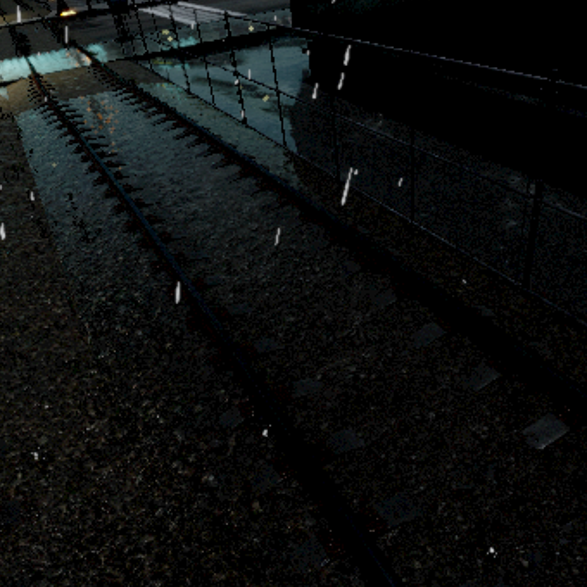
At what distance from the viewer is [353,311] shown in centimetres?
578

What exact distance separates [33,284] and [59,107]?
32.4 ft

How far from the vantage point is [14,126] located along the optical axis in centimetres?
1494

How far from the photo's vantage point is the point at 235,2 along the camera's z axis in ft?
118

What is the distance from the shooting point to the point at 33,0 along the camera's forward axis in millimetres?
58637

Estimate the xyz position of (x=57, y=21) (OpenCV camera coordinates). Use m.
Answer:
(-14.60, -16.65, 37.57)

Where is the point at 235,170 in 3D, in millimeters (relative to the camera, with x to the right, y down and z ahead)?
(-973, -2054, 9870)

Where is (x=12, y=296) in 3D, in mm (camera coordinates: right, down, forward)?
(-3451, 80, 7070)

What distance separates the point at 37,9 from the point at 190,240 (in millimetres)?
45549

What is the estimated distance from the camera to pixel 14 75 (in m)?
21.1

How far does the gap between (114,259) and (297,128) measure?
588cm

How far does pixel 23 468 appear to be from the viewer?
4.49m

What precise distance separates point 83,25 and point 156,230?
32229mm

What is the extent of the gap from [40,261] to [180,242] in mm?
1992

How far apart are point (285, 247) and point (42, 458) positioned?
3.82 m

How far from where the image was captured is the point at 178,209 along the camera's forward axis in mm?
8706

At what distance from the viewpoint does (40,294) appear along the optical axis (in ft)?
23.4

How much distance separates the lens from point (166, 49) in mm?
22040
